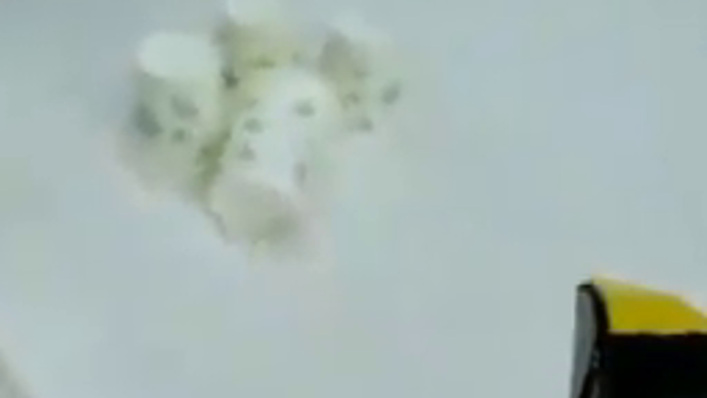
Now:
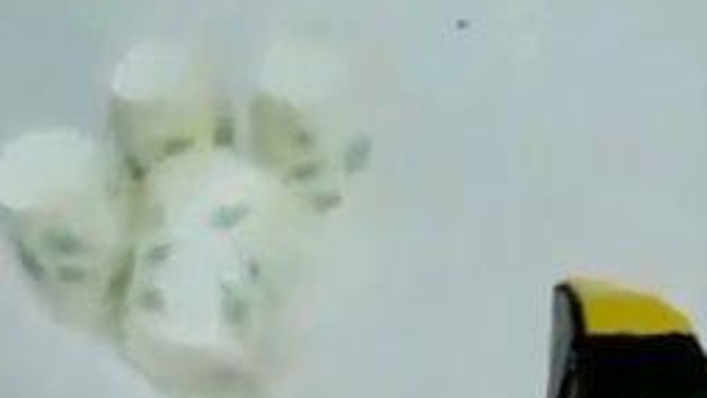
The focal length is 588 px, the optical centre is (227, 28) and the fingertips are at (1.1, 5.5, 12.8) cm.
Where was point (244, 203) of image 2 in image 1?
[316, 104]
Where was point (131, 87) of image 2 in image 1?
[242, 14]
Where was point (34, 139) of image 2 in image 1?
[164, 38]
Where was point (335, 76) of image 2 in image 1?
[384, 42]
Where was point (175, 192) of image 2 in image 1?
[265, 91]
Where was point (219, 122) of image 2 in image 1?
[295, 55]
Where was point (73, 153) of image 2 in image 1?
[198, 50]
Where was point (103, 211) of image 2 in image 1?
[209, 98]
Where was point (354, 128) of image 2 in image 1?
[392, 77]
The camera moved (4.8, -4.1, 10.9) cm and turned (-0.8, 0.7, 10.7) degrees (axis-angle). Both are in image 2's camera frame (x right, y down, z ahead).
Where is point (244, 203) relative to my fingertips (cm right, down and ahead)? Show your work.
Match in image 1: (316, 104)
Lens distortion: small
Without the rotation = (316, 104) rotated by (0.8, -0.7, -10.7) degrees = (320, 78)
Disparity in y = 78 - 203 = -125 px
Pixels from centre = 78 - 28 = 50 px
Depth = (focal length * move down - pixels from centre * move ahead) / disparity = (588 * (-4.1) - 50 * 10.9) / (-125) = (-2410.8 - 545) / (-125) = -2955.8 / (-125) = 23.6 cm
Right of the camera: about 0.7 cm
Down from the camera: about 7.3 cm
Offset = (right, down, depth) - fingertips = (0.7, 7.3, 23.6) - (1.1, 5.5, 12.8) = (-0.4, 1.8, 10.8) cm
Between the fingers? no
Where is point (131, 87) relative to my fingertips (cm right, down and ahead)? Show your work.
Match in image 1: (242, 14)
Lens distortion: small
Without the rotation = (242, 14) rotated by (0.8, -0.7, -10.7) degrees = (231, 4)
Disparity in x = 231 - 131 = 100 px
Pixels from centre = 231 - 227 = 4 px
Depth = (focal length * move right - pixels from centre * move ahead) / disparity = (588 * 4.8 - 4 * 10.9) / 100 = (2822.4 - 43.6) / 100 = 2778.8 / 100 = 27.8 cm
Right of the camera = (x - centre x) * depth / focal length = (131 - 227) * 27.8 / 588 = -4.5 cm
Down from the camera = (y - centre y) * depth / focal length = (87 - 28) * 27.8 / 588 = 2.8 cm
Offset = (right, down, depth) - fingertips = (-4.5, 2.8, 27.8) - (1.1, 5.5, 12.8) = (-5.6, -2.7, 15.0) cm
Between the fingers? no
